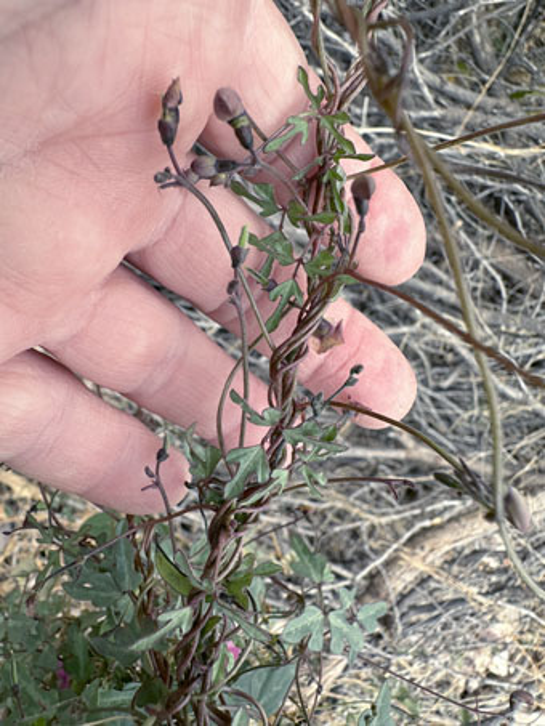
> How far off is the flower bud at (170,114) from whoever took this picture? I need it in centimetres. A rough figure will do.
22 centimetres
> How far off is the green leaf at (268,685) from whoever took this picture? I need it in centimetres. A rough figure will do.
26 centimetres
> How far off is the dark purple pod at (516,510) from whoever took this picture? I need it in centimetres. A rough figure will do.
20 centimetres
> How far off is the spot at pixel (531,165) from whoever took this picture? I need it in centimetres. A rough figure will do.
37 centimetres
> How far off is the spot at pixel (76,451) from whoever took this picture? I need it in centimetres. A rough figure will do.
31 centimetres
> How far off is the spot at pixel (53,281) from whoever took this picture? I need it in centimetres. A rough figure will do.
27 centimetres
